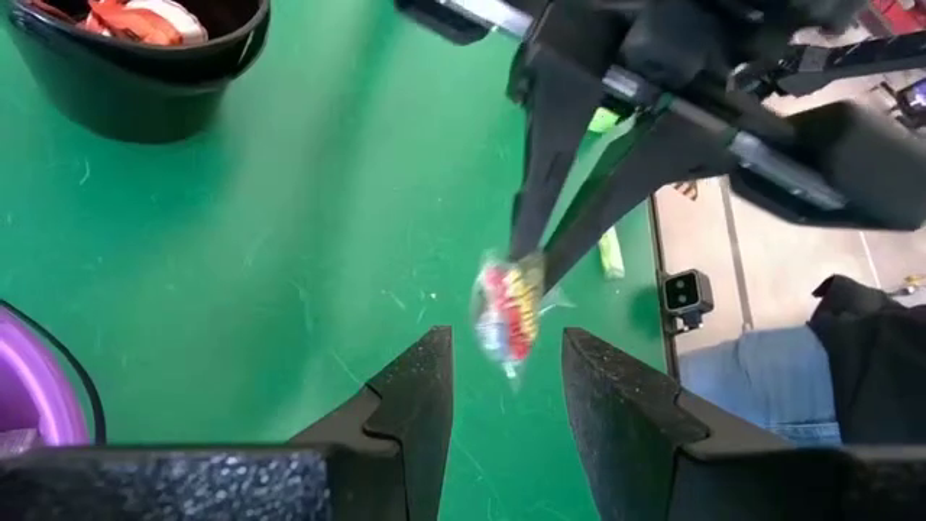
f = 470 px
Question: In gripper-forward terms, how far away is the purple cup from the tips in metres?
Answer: Roughly 0.031 meters.

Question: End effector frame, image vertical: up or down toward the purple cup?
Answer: The answer is down.

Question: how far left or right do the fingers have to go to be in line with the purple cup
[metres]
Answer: Looks like 0.151 meters left.

